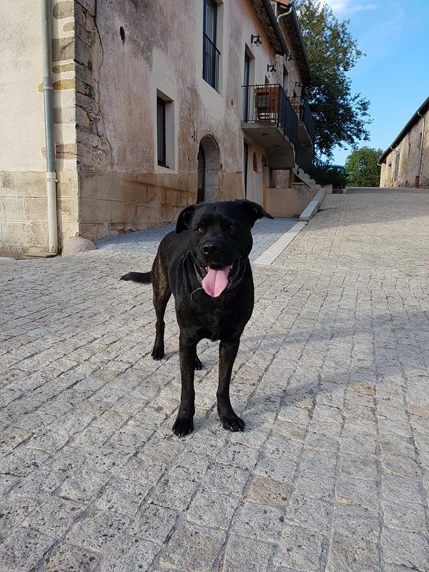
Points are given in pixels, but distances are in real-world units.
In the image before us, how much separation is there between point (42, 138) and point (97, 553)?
287 inches

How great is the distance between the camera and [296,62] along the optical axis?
2397cm

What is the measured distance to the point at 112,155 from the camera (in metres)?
7.95

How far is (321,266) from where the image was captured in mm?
6789

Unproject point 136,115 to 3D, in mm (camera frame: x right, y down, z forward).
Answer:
(-1674, -3676, 8625)

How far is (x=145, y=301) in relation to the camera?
4664mm

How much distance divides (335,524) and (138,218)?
324 inches

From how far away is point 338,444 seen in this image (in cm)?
210

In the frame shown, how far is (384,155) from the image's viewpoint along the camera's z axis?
49938 millimetres

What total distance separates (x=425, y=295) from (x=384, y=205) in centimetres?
1186

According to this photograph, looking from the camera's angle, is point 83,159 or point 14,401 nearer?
point 14,401

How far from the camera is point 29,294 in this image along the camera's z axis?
4734 millimetres

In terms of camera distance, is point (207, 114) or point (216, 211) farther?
point (207, 114)

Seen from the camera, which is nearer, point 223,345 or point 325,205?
point 223,345

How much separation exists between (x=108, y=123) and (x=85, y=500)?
7475 millimetres

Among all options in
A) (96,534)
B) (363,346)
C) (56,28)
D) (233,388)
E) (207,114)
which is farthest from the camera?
(207,114)

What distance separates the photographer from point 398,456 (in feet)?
6.63

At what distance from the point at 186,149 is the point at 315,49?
22033 mm

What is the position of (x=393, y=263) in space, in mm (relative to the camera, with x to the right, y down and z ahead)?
(3134, -391, 7012)

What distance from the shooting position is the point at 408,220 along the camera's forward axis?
11812mm

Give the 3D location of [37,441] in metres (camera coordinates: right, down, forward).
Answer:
(-0.89, 0.79, 2.03)

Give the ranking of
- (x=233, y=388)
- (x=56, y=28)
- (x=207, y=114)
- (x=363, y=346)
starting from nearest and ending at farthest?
1. (x=233, y=388)
2. (x=363, y=346)
3. (x=56, y=28)
4. (x=207, y=114)

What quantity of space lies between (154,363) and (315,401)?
1.20 metres
